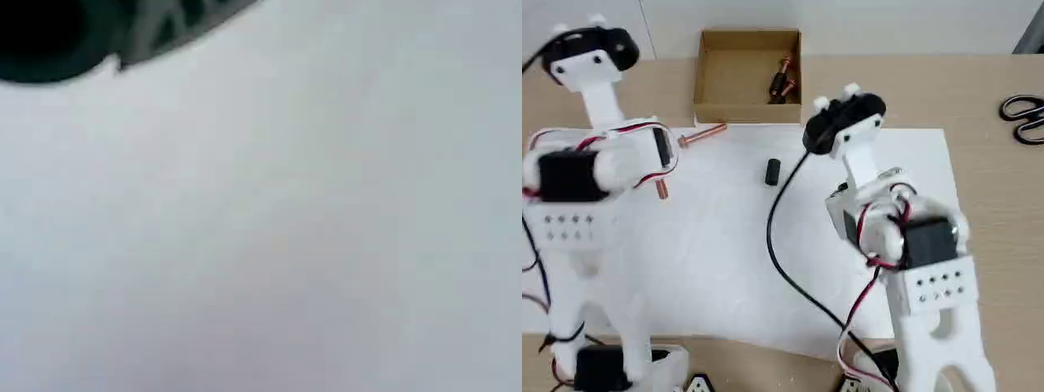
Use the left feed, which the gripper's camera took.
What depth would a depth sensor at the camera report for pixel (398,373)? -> 27.9 centimetres.
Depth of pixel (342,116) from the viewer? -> Depth: 30.8 centimetres.
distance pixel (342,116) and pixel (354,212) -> Roughly 5.8 centimetres.
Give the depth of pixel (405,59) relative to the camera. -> The camera is 32.1 centimetres from pixel (405,59).
